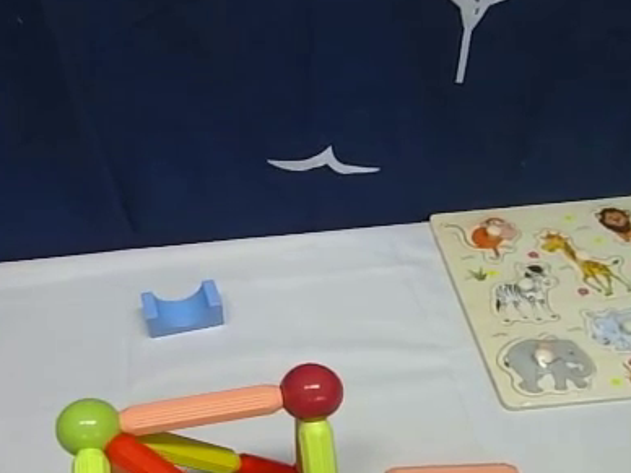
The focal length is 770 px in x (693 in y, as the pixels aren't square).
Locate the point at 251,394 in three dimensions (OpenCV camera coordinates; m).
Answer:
(-0.034, 0.093, 0.403)

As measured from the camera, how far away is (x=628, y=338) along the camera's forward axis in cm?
61.4

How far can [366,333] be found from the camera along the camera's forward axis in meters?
0.61

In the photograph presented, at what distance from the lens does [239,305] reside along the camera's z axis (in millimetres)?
628

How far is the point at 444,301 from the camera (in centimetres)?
64.0

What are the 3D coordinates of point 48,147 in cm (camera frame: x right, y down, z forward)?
(-19.8, -7.3, 56.7)

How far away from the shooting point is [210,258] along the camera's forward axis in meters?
0.68

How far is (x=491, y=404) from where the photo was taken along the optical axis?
56.2 centimetres

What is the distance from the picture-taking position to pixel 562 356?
0.60 metres

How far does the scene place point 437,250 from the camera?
0.69m

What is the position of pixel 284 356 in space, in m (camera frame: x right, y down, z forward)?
(-0.025, 0.104, 0.595)

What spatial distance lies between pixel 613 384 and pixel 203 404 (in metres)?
0.33

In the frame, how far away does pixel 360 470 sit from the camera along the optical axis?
0.52 m
